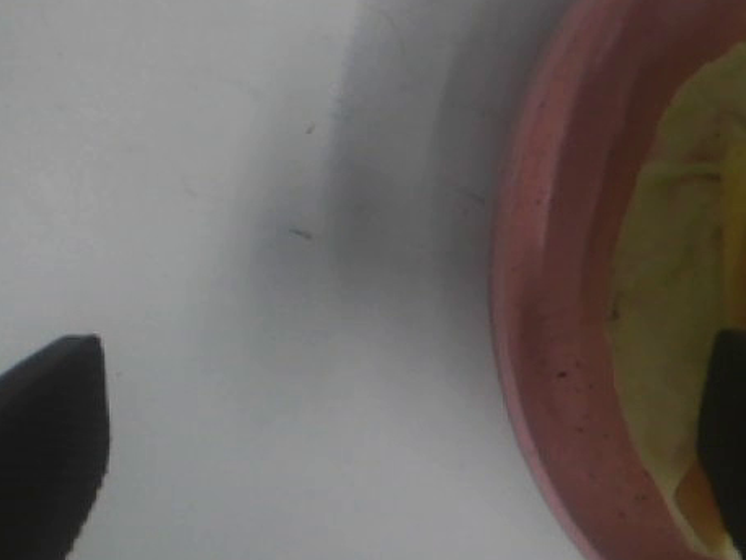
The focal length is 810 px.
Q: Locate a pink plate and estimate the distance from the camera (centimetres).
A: x=537, y=309, 20.0 centimeters
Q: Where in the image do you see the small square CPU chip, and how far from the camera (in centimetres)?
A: no small square CPU chip visible
